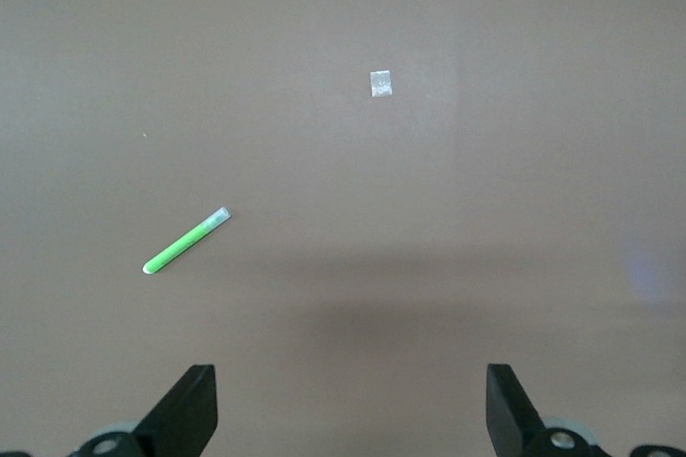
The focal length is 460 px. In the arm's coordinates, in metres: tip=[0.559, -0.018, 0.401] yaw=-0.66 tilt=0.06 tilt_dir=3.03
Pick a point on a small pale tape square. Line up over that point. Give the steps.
Small pale tape square: pixel (379, 78)
Spot straight below the gripper: (390, 211)
Offset right in the picture ≈ -0.011 m
Offset up in the picture ≈ 0.162 m
Picture right, in the arm's axes = (cos(yaw), sin(yaw)) = (cos(-0.66), sin(-0.66)) = (0.790, -0.613)
Picture up, in the arm's axes = (-sin(yaw), cos(yaw)) = (0.613, 0.790)
Move = offset right × picture right + offset up × picture up = -0.011 × (0.790, -0.613) + 0.162 × (0.613, 0.790) = (0.091, 0.135) m
New position = tip + move = (0.559, -0.018) + (0.091, 0.135) = (0.650, 0.117) m
Length of the move = √(0.091² + 0.135²) = 0.163 m
Lined up to begin with (within 0.02 m)? 0.163 ≥ 0.02, so no
